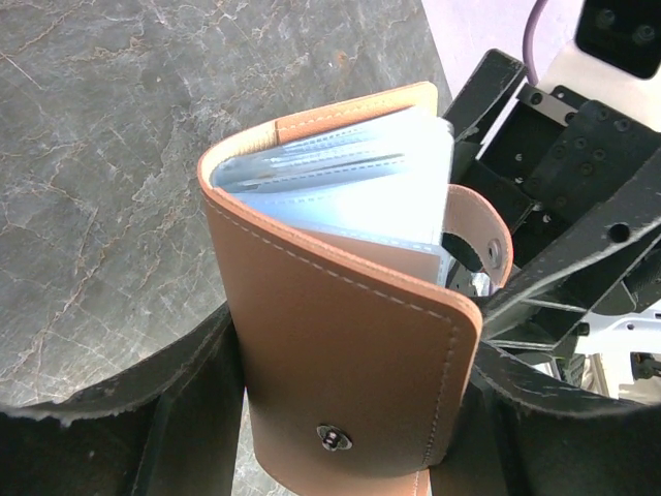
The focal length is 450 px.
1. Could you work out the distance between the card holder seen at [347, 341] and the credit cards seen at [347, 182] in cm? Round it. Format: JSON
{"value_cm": 4}
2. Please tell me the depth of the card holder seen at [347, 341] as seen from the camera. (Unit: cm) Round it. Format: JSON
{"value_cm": 9}
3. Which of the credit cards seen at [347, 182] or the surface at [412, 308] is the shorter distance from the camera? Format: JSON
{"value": "surface at [412, 308]"}
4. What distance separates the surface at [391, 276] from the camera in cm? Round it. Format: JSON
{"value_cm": 8}
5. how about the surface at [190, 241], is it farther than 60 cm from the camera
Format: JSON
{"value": false}
